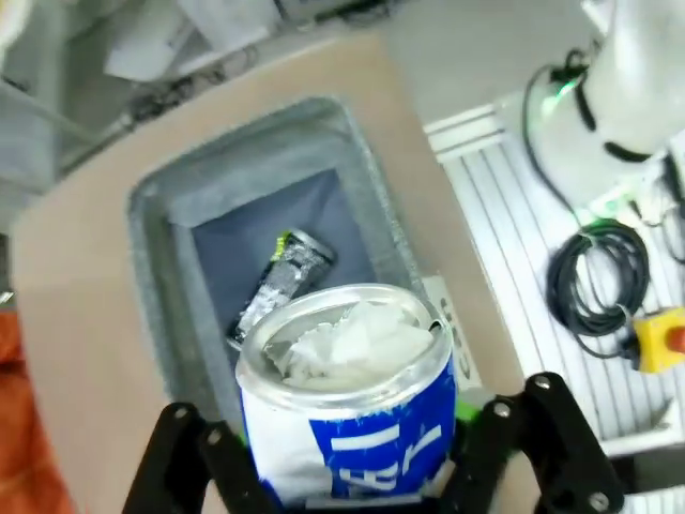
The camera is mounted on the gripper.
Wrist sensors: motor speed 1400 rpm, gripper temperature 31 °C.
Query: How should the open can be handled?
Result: Grip it gently around its sides and avoid the cut rim, which may be sharp.
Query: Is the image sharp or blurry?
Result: Blurry
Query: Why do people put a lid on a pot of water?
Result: A lid traps heat and steam, so the water boils faster.
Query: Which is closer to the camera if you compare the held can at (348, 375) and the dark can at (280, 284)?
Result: Looks like the held can.
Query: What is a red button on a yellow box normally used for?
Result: Stopping a machine in an emergency
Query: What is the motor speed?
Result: The motor speed is 1400 rpm.
